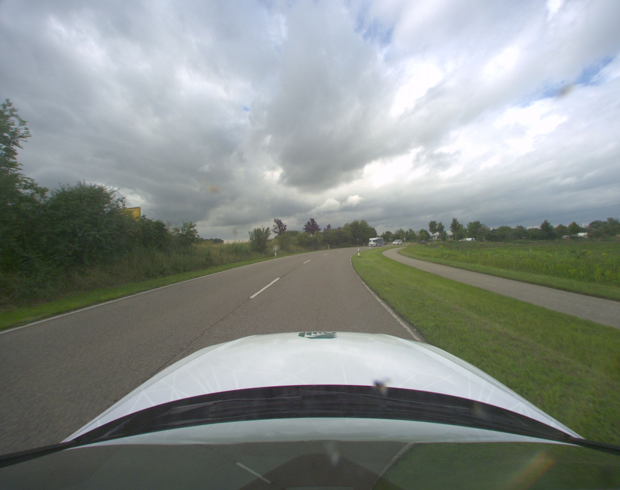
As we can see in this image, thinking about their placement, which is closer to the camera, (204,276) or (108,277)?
(108,277)

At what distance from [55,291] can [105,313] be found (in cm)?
299

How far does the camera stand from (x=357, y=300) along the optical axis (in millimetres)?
6201

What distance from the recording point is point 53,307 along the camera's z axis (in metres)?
5.57

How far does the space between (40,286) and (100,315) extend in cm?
368

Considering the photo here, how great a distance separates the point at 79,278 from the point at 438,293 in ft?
39.1

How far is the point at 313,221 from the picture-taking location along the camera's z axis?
69.2 metres

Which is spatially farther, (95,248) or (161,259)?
(161,259)

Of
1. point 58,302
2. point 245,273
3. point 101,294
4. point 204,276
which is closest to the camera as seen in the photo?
point 58,302

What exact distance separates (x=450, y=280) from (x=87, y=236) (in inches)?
525

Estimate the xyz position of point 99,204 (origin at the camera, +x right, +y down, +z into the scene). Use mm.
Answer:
(-7843, -1417, 8456)

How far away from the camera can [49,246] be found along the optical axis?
745 cm

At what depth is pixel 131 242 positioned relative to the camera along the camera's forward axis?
38.0 feet

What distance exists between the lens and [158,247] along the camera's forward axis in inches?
531

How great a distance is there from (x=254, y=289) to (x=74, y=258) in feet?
19.6

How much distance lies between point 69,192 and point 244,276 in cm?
690

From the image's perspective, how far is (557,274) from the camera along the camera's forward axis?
9.13m

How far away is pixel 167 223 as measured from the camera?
49.6ft

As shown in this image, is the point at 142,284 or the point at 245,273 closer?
the point at 142,284

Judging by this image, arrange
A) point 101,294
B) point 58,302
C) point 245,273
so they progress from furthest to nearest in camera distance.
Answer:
point 245,273 > point 101,294 > point 58,302

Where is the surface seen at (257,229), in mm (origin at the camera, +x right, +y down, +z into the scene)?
(-7238, -1772, 29544)

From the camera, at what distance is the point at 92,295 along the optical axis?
7055 millimetres

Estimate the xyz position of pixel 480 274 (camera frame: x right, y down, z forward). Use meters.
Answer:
(8.15, 1.49, 11.40)
